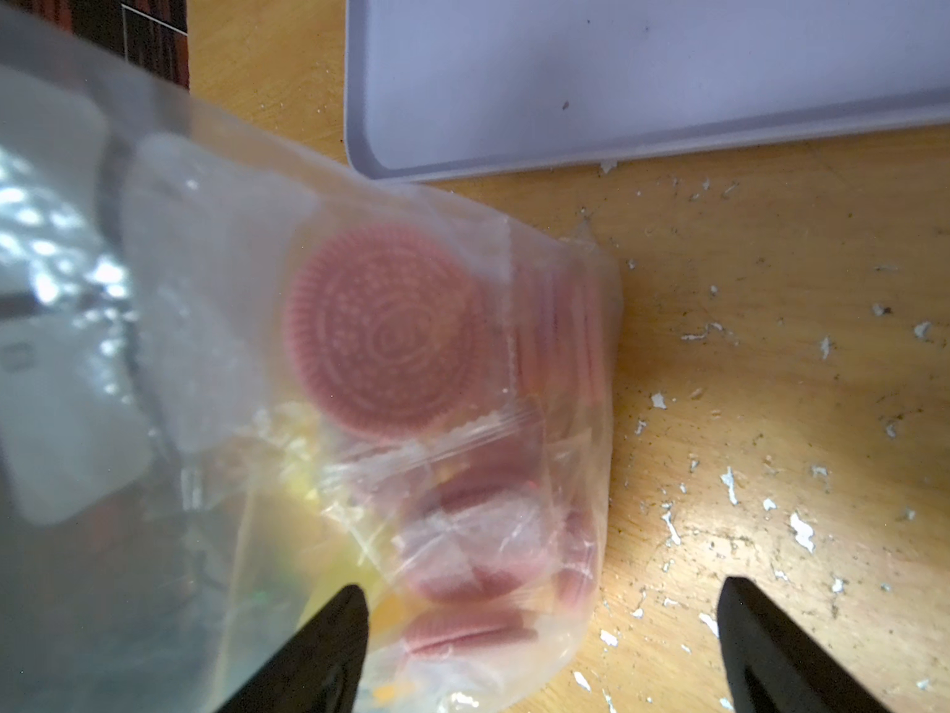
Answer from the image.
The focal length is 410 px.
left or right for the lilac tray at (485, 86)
Left.

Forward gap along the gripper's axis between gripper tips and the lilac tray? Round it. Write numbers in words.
Seventeen centimetres.

